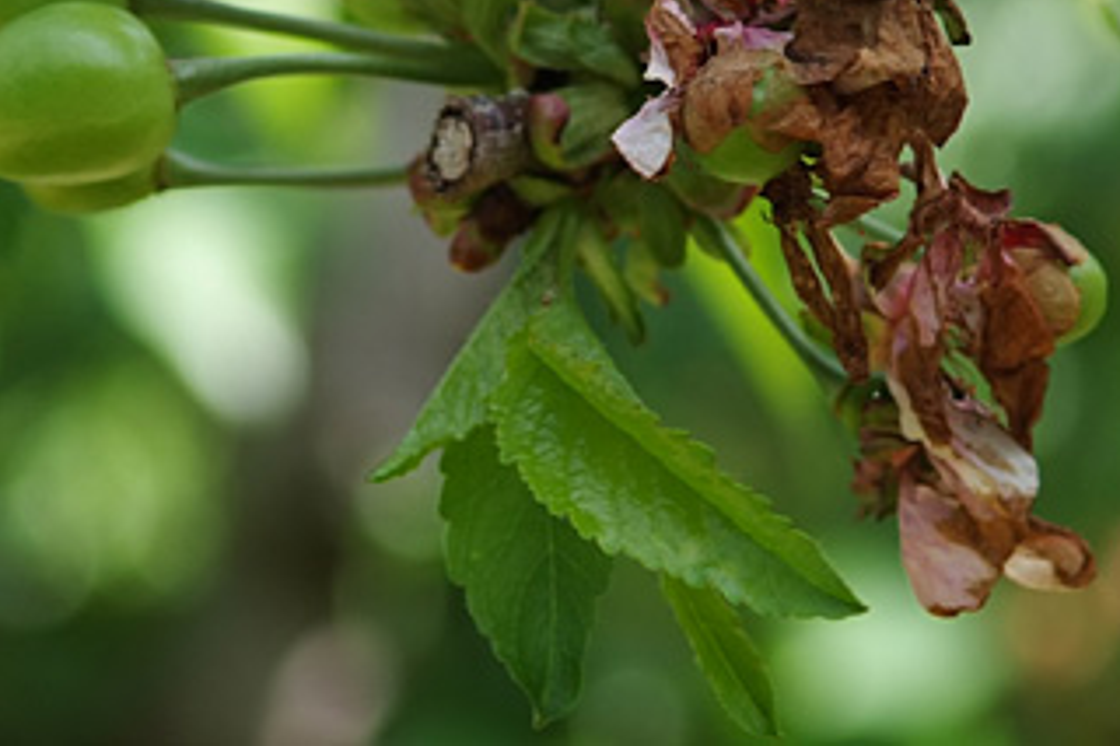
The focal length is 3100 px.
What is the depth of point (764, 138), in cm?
12.8
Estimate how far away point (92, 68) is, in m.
0.136
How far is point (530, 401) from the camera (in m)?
0.131
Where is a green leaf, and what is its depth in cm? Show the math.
Position in the image: (649, 481)
Opposite edges: (509, 369), (845, 614)
Apparent size = sqrt((845 - 509)^2 + (614 - 369)^2) = 416 px
Actual size: about 1.7 cm
Distance = focal length * actual size / apparent size = 3100 * 1.7 / 416 = 12.7 cm
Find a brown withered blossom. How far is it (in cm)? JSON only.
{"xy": [911, 288], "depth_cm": 13.1}
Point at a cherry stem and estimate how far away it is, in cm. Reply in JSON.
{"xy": [295, 26], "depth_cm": 14.2}
